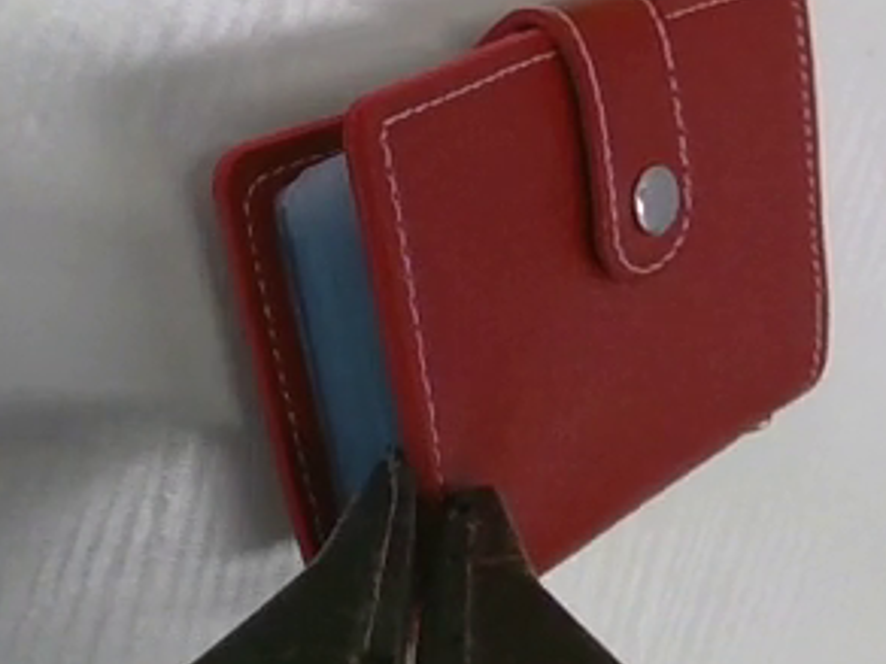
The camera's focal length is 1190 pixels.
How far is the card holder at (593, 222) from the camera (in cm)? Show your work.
Physical size ≈ 7.0 cm
Opposite edges: (492, 31), (612, 520)
Size in pixels = sqrt((612 - 492)^2 + (520 - 31)^2) = 504 px
Depth = focal length * physical size / size in pixels = 1190 * 7.0 / 504 = 16.5 cm
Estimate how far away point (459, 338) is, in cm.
14.3
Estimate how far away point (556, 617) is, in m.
0.10
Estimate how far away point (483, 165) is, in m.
0.14
